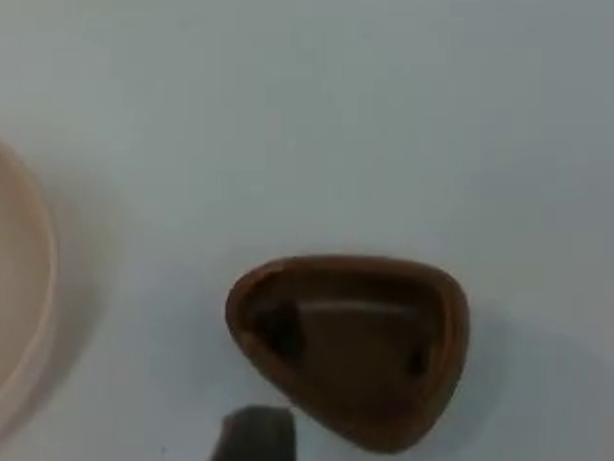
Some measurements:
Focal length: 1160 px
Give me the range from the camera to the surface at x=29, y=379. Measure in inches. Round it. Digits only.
17
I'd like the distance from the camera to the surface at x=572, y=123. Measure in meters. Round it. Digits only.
0.51
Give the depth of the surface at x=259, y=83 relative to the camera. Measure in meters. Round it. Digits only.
0.53
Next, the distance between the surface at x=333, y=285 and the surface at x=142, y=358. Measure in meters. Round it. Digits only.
0.08
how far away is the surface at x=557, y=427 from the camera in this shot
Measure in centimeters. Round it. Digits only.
45
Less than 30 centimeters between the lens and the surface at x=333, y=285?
No
